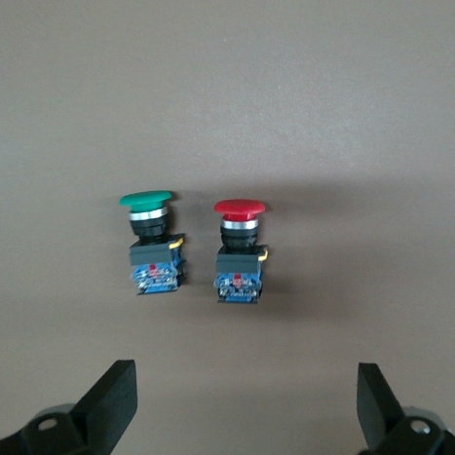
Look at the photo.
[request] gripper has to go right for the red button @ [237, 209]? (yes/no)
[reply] No.
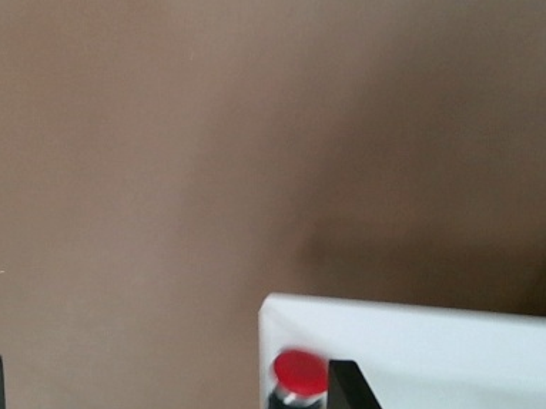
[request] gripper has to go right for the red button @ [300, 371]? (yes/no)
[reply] Yes.
